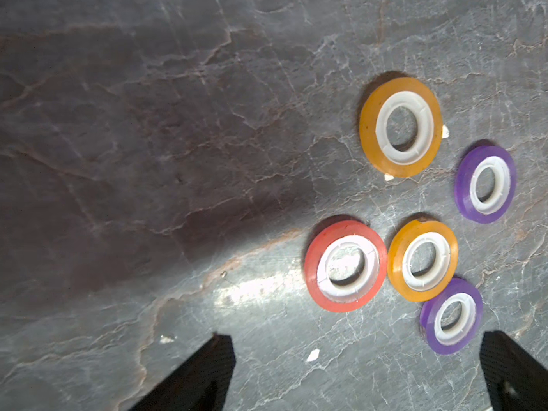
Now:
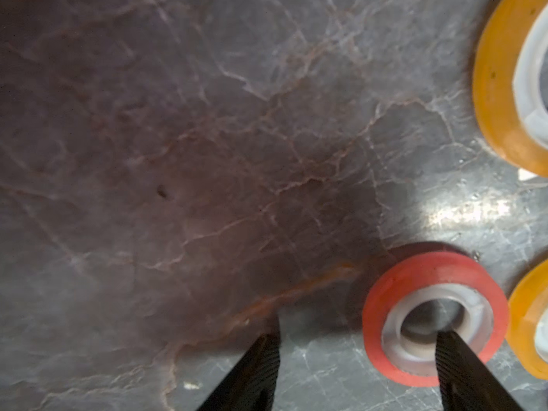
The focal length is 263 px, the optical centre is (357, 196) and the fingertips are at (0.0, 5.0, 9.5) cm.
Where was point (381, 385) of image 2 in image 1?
[315, 323]
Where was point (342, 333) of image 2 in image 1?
[290, 281]
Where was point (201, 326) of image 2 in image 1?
[187, 281]
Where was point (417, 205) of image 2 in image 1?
[335, 192]
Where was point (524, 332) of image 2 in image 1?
[397, 270]
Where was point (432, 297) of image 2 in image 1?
[346, 248]
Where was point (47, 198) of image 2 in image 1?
[90, 179]
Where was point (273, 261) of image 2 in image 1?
[248, 227]
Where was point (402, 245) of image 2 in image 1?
[328, 216]
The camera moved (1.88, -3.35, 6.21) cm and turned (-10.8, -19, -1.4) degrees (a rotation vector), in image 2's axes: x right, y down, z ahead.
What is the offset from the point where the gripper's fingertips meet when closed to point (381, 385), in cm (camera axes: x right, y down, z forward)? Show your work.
Same point in image 1: (315, 323)
Lens distortion: small
With the camera's turn undone = (315, 323) rotated by (10.8, 19, 1.4) degrees = (401, 266)
Disparity in y = 266 - 385 = -119 px
Pixels from centre = 266 - 196 = 70 px
Depth = (focal length * move down - pixels from centre * move ahead) / disparity = (263 * (-3.35) - 70 * 6.21) / (-119) = (-881.05 - 434.7) / (-119) = -1315.75 / (-119) = 11.1 cm
Right of the camera: about 1.0 cm
Down from the camera: about 7.5 cm
From the fingertips = (right, down, depth) - fingertips = (1.0, 7.5, 11.1) - (0.0, 5.0, 9.5) = (1.0, 2.5, 1.6) cm
Between the fingers? no
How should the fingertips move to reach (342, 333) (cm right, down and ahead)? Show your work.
Same point in image 1: (290, 281)
Lens distortion: small
With the camera's turn undone = (290, 281) rotated by (10.8, 19, 1.4) degrees = (378, 226)
Disparity in y = 226 - 333 = -107 px
Pixels from centre = 226 - 196 = 30 px
Depth = (focal length * move down - pixels from centre * move ahead) / disparity = (263 * (-3.35) - 30 * 6.21) / (-107) = (-881.05 - 186.3) / (-107) = -1067.35 / (-107) = 10.0 cm
Right of the camera: about -0.6 cm
Down from the camera: about 4.9 cm
From the fingertips = (right, down, depth) - fingertips = (-0.6, 4.9, 10.0) - (0.0, 5.0, 9.5) = (-0.6, -0.1, 0.5) cm
Between the fingers? yes
